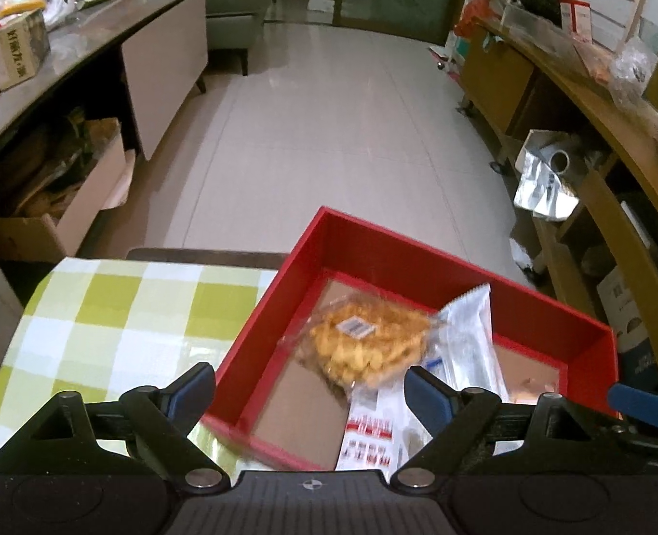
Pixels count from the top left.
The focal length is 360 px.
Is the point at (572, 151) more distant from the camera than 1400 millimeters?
No
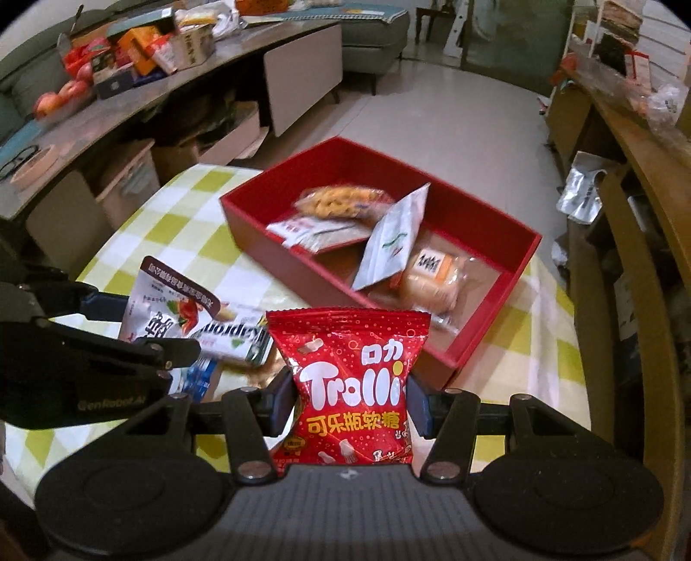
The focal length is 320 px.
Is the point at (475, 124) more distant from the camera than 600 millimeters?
Yes
